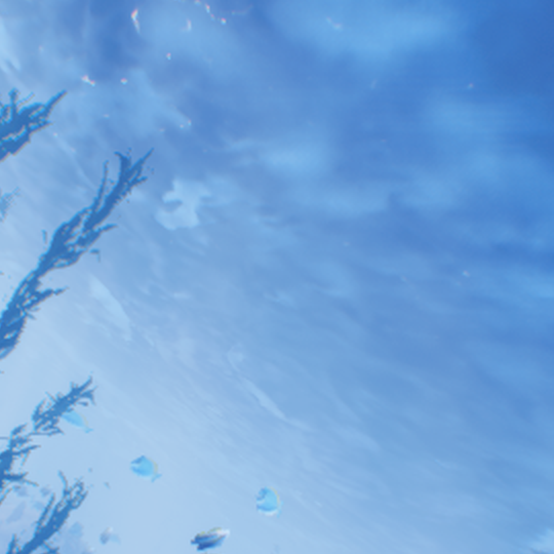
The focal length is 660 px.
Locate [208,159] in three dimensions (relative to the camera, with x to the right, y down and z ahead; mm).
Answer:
(-1848, -2865, 17821)

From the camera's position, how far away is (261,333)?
23.9 metres

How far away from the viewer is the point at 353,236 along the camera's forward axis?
16.4 m

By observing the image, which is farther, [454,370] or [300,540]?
[300,540]

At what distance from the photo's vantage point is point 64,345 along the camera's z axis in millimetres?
47390

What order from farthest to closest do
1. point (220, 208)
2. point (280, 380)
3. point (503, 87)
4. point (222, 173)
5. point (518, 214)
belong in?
point (280, 380) → point (220, 208) → point (222, 173) → point (518, 214) → point (503, 87)

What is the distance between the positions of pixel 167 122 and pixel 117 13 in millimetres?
2769

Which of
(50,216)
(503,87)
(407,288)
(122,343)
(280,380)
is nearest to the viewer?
(503,87)

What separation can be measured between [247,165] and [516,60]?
742 cm

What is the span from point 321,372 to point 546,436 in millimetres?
8062

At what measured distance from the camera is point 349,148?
14375mm

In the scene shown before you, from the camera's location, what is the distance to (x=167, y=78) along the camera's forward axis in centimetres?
1645

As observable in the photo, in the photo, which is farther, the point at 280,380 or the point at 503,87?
the point at 280,380

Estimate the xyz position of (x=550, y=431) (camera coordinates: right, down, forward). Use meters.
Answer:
(7.08, 4.12, 17.21)

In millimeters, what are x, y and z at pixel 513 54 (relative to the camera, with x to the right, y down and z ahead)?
(3420, -3108, 10865)

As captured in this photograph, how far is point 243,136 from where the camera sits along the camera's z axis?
1625 cm

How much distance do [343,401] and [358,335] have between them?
4988 mm

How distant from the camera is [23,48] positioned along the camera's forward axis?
63.9ft

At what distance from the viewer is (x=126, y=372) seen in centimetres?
4173

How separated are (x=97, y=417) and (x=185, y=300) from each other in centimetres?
4416

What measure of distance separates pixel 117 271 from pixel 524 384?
1780 cm

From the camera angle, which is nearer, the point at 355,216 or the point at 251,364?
the point at 355,216

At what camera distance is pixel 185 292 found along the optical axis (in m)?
25.4
